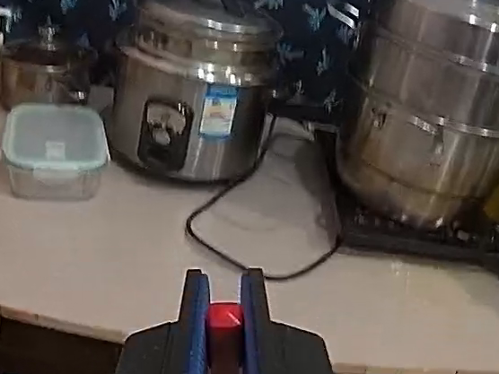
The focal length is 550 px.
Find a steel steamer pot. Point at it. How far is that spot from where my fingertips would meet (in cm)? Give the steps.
Where the fingertips would meet: pixel (223, 284), depth ≈ 13.1 cm
Steel steamer pot: pixel (200, 54), depth ≈ 75.1 cm
Ahead = object depth − fingertip depth = 75.1 − 13.1 = 62.0 cm
Right of the fingertips ≈ -3.3 cm
Down from the fingertips ≈ -15.3 cm
Total distance = √(ahead² + right² + down²) = √(62.0² + (-3.3)² + (-15.3)²) = 63.9 cm
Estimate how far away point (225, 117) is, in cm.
77.9
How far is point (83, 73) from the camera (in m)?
0.938
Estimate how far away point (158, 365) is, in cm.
8.8
